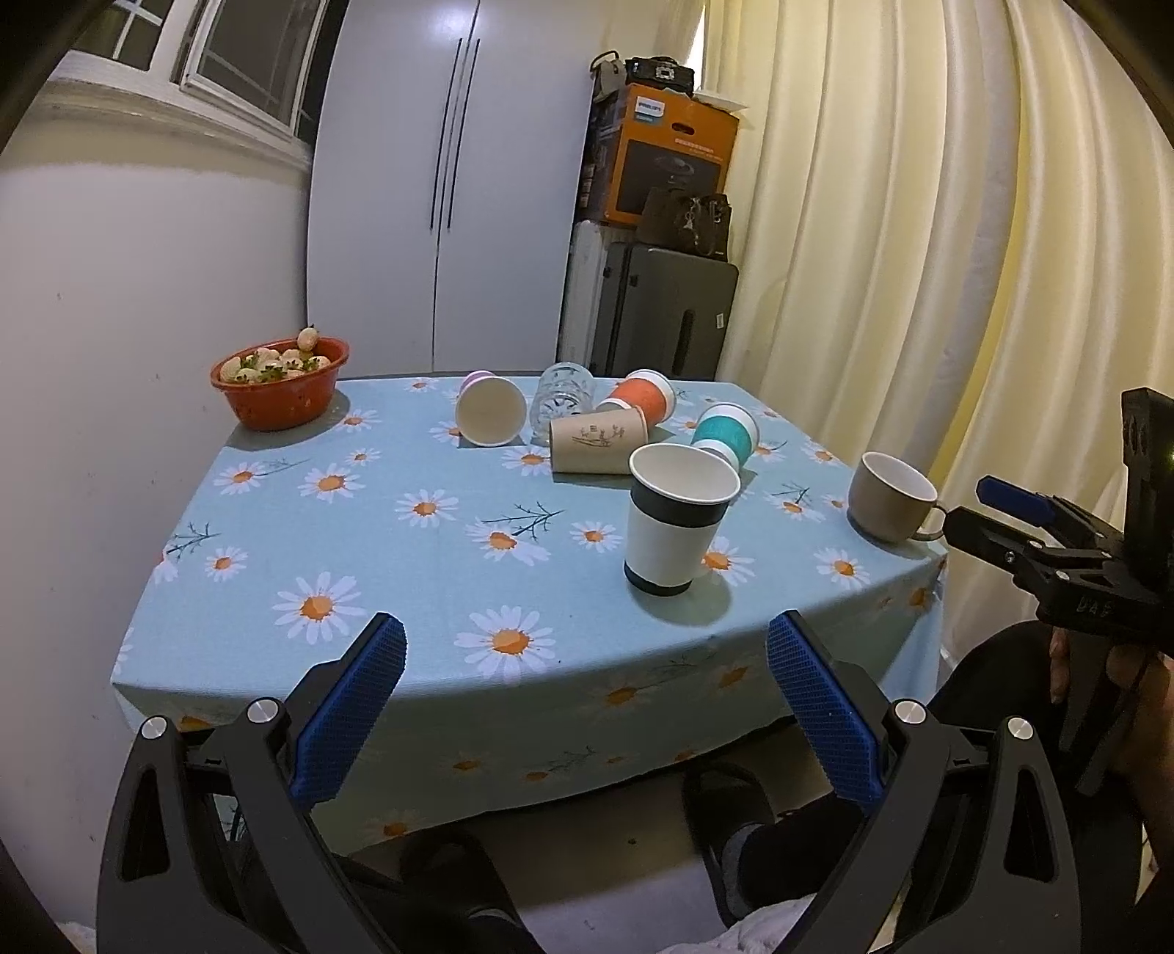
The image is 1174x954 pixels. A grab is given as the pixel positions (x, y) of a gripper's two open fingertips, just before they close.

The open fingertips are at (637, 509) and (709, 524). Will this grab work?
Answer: No

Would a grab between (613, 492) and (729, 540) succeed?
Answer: Yes

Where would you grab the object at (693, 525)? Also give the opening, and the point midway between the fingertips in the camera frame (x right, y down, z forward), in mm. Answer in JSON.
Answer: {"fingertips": [[612, 492], [735, 528]], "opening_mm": 90, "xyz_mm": [59, 13, 311]}

